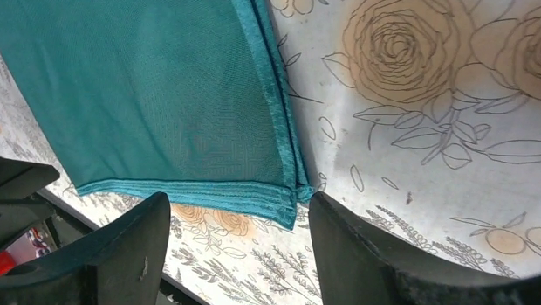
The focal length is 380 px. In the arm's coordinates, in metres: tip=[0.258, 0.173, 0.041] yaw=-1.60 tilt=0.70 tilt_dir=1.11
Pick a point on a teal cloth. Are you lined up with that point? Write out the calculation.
Teal cloth: at (127, 21)
Where the gripper would land, going straight down: (281, 162)
Error right in the image ≈ -0.097 m
Error up in the image ≈ 0.046 m
Image right, in the arm's axes = (cos(yaw), sin(yaw)) = (cos(-1.60), sin(-1.60)) = (-0.029, -1.000)
Image up, in the arm's axes = (-sin(yaw), cos(yaw)) = (1.000, -0.029)
Move = error right * image right + error up * image up = -0.097 * (-0.029, -1.000) + 0.046 * (1.000, -0.029) = (0.049, 0.096) m
New position = tip + move = (0.258, 0.173) + (0.049, 0.096) = (0.307, 0.269) m
Length of the move = sqrt(0.049^2 + 0.096^2) = 0.108 m
Lined up (within 0.02 m)? 0.108 >= 0.02, so no
